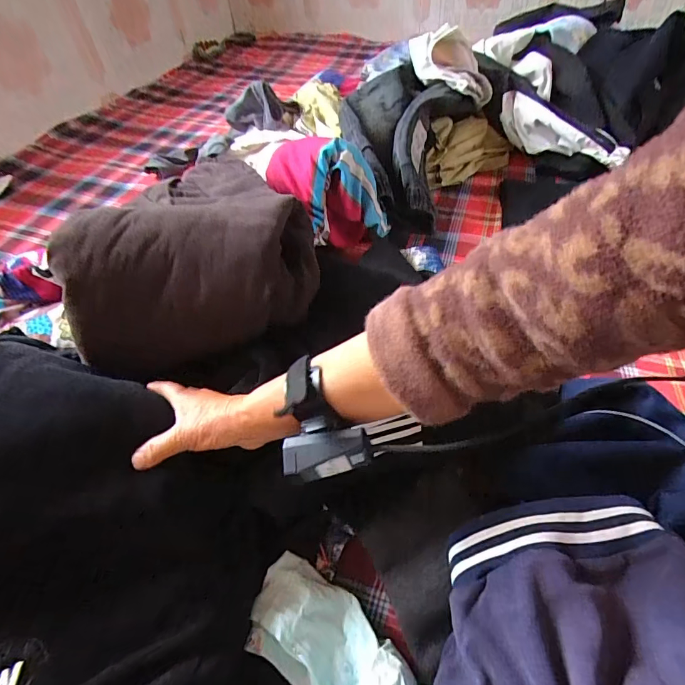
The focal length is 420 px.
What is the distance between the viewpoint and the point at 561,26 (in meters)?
1.088

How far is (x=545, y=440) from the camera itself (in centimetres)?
46.6

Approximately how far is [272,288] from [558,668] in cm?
41.1

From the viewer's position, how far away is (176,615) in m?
0.363

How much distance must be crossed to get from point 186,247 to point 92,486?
24.4 centimetres

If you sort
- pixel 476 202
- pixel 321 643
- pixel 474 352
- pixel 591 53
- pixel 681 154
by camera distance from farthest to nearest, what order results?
pixel 591 53 → pixel 476 202 → pixel 321 643 → pixel 474 352 → pixel 681 154

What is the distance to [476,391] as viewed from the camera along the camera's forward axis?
0.295 metres

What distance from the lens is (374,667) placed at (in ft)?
1.215

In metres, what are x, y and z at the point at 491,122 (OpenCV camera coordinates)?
(0.369, -0.545, 1.006)

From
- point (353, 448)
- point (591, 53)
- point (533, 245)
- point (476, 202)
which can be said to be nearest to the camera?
point (533, 245)

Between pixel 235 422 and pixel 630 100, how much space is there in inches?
43.31

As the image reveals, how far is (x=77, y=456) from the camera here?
1.226ft

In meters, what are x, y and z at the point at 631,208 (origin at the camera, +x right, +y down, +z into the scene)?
(0.146, -0.068, 0.203)

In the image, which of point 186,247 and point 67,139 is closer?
point 186,247

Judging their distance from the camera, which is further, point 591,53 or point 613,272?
point 591,53

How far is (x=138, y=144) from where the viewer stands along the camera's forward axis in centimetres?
122.4

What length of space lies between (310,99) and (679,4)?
125.8 cm

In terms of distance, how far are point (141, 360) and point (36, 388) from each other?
104mm

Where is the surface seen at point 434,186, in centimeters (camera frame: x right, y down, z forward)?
(21.1, -35.8, 93.6)

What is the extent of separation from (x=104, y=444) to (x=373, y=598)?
1.036ft

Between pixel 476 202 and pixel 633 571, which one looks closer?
pixel 633 571

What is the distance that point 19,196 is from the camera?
1.052 m

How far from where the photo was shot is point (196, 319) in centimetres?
47.0
